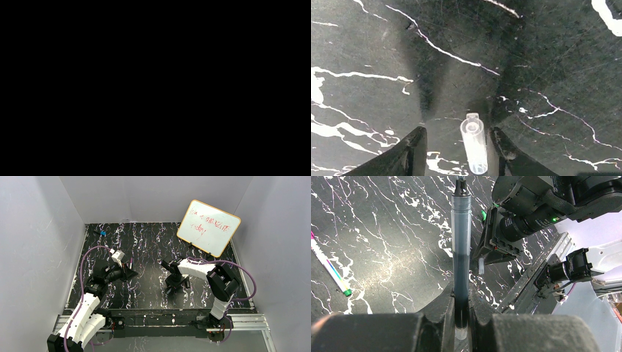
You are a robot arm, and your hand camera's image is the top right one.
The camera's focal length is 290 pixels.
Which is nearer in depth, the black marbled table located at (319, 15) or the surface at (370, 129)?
black marbled table located at (319, 15)
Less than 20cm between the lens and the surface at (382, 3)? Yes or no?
yes
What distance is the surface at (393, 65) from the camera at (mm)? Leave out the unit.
127
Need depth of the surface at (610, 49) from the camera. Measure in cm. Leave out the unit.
11.8
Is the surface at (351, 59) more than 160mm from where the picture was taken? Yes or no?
no
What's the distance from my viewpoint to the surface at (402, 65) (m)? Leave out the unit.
0.126
